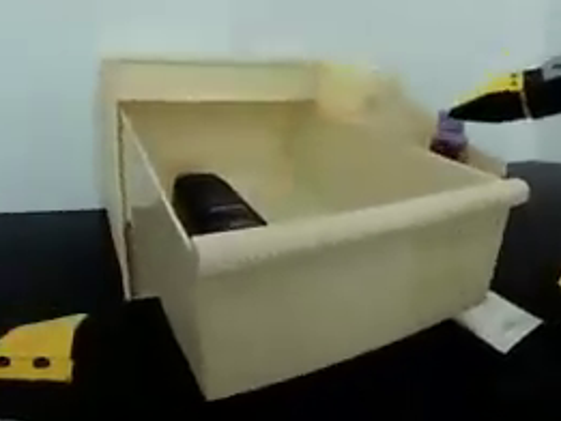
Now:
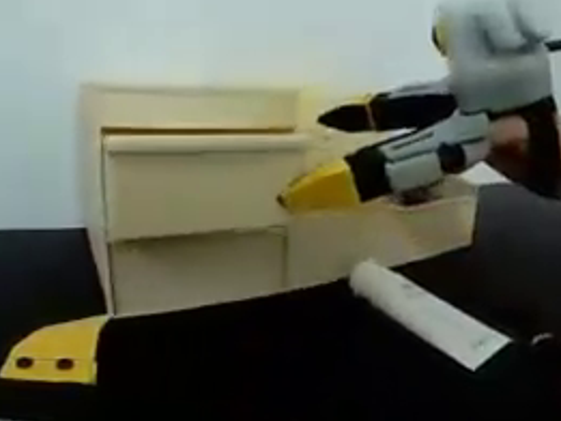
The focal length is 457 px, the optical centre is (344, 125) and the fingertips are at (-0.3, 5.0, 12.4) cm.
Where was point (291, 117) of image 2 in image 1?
[313, 89]
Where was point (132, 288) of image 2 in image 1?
[149, 271]
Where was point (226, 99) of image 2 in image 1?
[250, 72]
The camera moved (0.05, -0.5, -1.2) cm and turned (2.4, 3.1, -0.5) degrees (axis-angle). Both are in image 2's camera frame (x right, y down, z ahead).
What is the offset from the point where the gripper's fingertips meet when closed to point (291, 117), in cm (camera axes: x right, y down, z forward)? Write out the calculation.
Match in image 1: (313, 89)
Lens distortion: small
With the camera's turn undone = (313, 89) rotated by (-2.4, -3.1, 0.5) degrees = (288, 108)
Disparity in y = 108 - 117 = -9 px, too small to triangulate
Depth by eye ≈ 30.8 cm
Right of the camera = (x - centre x) × depth / focal length = (291 - 344) × 30.8 / 457 = -3.6 cm
Down from the camera = (y - centre y) × depth / focal length = (117 - 125) × 30.8 / 457 = -0.5 cm
Offset = (right, down, depth) - fingertips = (-3.6, -0.5, 30.8) - (-0.3, 5.0, 12.4) = (-3.3, -5.5, 18.4) cm
If I closed now, would that point be between the fingertips? no
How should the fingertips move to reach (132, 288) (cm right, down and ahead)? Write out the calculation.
Match in image 1: (149, 271)
Lens distortion: too large to triangulate
Depth by eye ≈ 25.1 cm
Right of the camera ≈ -13.3 cm
Down from the camera ≈ 10.3 cm
Offset = (right, down, depth) - fingertips = (-13.3, 10.3, 25.1) - (-0.3, 5.0, 12.4) = (-13.0, 5.3, 12.7) cm
If I closed now, would that point be between the fingertips? no
